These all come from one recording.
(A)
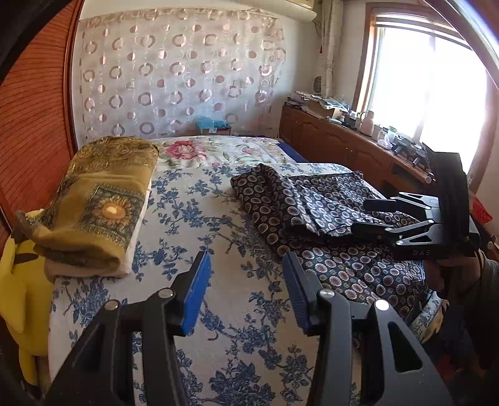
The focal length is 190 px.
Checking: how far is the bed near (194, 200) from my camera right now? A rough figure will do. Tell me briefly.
Approximately 31 centimeters.

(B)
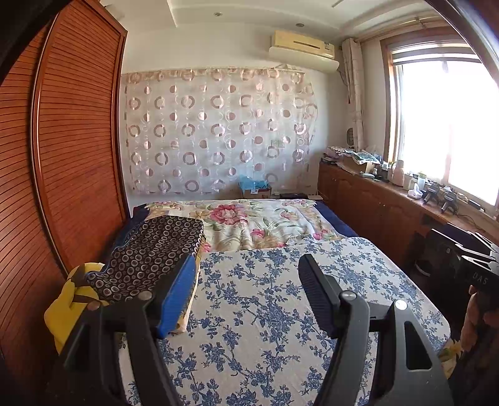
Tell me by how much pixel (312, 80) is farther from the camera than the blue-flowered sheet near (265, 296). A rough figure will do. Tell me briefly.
By about 149 centimeters.

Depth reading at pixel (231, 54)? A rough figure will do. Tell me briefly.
Maybe 161 centimeters.

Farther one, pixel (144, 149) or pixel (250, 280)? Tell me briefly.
pixel (144, 149)

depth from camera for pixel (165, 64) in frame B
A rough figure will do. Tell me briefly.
153 centimeters, roughly.

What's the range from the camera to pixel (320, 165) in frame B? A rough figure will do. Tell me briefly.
About 224 centimeters.

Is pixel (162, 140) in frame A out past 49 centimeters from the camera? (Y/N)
Y

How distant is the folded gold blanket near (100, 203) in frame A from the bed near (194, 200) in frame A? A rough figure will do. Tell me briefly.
15 centimeters or so.

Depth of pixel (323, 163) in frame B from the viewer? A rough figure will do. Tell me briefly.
221 centimeters or so.

